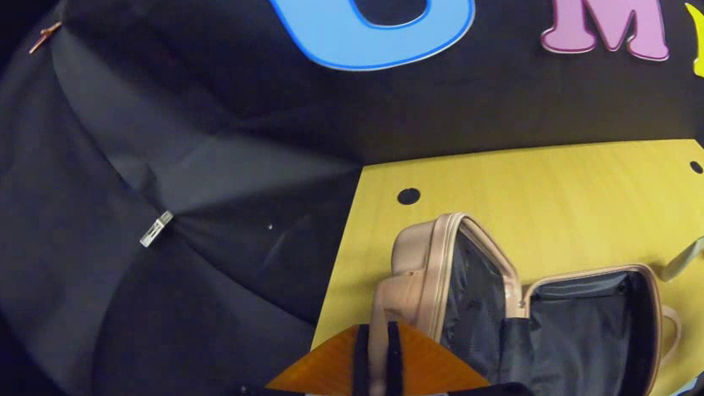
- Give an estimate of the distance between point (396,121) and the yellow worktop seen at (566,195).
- That's roughly 400 millimetres.
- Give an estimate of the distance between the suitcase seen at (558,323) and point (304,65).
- That's roughly 627 millimetres.
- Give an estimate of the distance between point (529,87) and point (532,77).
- That's roughly 27 millimetres.
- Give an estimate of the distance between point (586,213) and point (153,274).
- That's roughly 853 millimetres.
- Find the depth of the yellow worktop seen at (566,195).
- 423 millimetres, roughly.
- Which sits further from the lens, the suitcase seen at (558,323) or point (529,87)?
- Point (529,87) sits farther back.
